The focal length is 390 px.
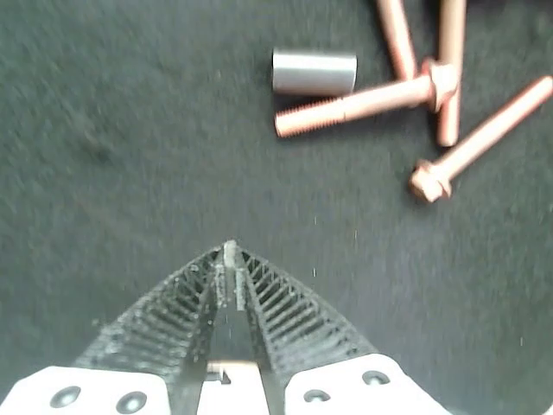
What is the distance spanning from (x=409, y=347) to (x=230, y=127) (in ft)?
0.457

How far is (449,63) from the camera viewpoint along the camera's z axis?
159mm

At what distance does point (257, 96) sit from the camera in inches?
6.65

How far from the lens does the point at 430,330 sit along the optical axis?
196 mm

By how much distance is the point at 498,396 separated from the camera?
20.5cm

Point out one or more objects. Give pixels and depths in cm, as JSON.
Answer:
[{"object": "bolt", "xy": [350, 107], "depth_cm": 16.1}]

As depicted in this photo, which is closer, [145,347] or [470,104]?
[145,347]

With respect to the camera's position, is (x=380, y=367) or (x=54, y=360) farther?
(x=54, y=360)

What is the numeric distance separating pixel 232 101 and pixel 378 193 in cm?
7.8

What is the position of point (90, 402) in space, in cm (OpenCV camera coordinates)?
(-3.3, 3.5, 6.9)

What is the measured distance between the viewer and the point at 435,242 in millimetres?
187

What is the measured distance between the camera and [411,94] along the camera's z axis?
157mm

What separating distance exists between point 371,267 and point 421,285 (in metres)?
0.027

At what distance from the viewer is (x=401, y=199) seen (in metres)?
0.182

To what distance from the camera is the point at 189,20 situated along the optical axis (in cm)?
16.1

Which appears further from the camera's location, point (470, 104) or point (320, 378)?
point (470, 104)

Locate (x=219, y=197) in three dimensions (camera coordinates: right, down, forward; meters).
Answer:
(-0.026, -0.004, 0.178)

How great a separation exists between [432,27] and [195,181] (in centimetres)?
12.1
